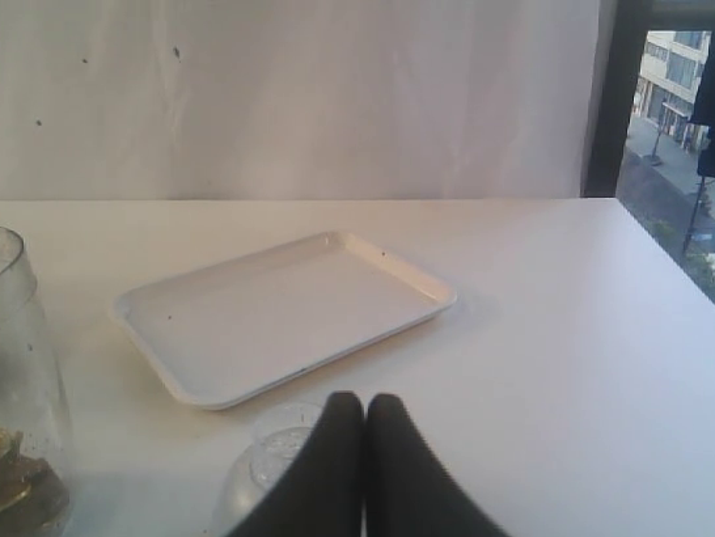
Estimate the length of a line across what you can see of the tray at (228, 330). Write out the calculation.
Actual size ≈ 23.6 cm
Opposite edges: (148, 359), (419, 268)
Size in the image = sqrt((419 - 148)^2 + (359 - 268)^2) = 286 px
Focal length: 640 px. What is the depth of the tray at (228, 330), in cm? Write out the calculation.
Distance from the camera = focal length * actual size / size in the image = 640 * 23.6 / 286 = 52.8 cm
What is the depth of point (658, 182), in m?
2.374
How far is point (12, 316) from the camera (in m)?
0.266
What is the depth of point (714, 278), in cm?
196.3
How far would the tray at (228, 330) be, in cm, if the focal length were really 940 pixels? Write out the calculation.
Distance from the camera = focal length * actual size / size in the image = 940 * 23.6 / 286 = 77.6 cm
